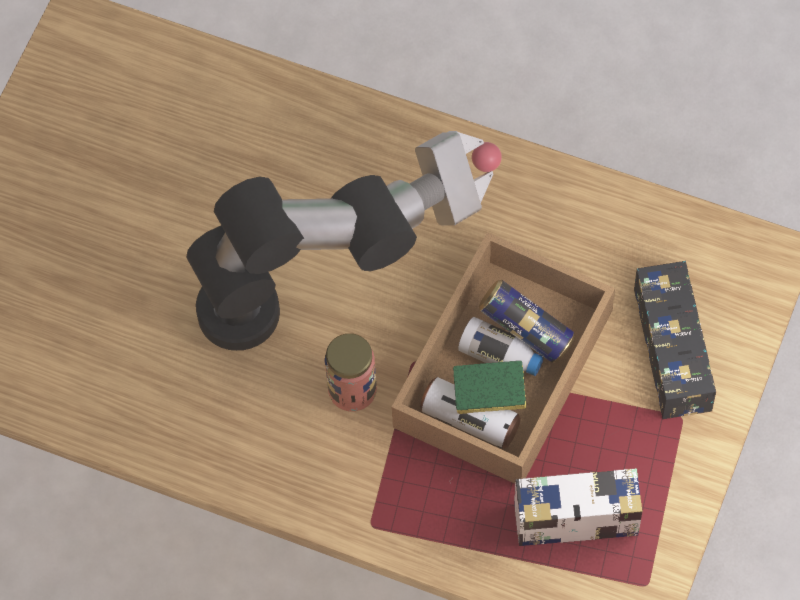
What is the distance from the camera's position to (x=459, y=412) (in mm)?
3719

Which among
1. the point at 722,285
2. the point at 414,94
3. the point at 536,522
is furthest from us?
the point at 414,94

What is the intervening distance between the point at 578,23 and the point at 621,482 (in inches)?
57.05

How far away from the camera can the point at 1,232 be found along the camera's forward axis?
392.4cm

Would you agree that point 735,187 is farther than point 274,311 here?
Yes

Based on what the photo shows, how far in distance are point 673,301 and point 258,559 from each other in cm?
101.7

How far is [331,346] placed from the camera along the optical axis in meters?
3.694

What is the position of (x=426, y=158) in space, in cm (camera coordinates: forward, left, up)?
(375.2, -3.7, 19.7)

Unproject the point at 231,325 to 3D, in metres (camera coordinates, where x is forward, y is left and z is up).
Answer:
(3.813, 0.239, -0.036)

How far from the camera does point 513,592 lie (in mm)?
3673

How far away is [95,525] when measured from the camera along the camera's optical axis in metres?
4.489

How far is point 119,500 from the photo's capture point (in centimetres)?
450.7

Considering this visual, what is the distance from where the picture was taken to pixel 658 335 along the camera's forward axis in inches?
147.67

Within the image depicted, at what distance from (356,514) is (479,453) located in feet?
0.628

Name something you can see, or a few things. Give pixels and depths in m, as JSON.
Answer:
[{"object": "jar", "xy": [350, 372], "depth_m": 3.676}, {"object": "can", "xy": [527, 321], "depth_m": 3.742}]

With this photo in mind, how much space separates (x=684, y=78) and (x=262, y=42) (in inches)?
30.08

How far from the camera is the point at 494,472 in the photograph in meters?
3.741

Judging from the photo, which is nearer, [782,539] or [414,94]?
[782,539]
